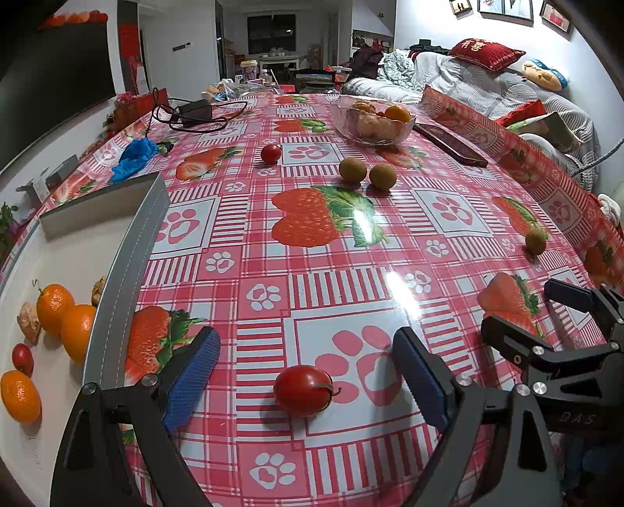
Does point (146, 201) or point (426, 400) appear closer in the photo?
point (426, 400)

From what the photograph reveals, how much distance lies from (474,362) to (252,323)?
127mm

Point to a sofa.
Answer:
(487, 85)

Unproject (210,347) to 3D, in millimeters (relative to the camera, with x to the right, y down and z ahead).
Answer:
(-44, 37, 100)

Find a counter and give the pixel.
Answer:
[351,249]

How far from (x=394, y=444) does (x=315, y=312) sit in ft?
0.265

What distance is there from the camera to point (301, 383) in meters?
0.082

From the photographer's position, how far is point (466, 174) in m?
0.259

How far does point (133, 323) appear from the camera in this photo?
0.387 ft

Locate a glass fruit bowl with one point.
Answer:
(372,121)

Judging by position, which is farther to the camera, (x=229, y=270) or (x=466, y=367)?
(x=229, y=270)

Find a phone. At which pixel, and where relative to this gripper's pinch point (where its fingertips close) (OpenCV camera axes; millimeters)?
(450, 144), offset (244, -241, 182)

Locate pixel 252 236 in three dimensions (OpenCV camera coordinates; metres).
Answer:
(-0.038, -0.020, 0.166)

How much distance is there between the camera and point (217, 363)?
0.107 m

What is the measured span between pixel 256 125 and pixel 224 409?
38.9cm

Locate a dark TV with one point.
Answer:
(54, 74)

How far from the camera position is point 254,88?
755mm

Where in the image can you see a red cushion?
(486, 53)

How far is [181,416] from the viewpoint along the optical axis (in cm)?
6.5

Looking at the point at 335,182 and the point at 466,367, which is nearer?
the point at 466,367

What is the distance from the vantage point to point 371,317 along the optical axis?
125mm

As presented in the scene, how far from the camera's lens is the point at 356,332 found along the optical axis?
0.392 feet

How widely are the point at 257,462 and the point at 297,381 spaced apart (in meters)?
0.045
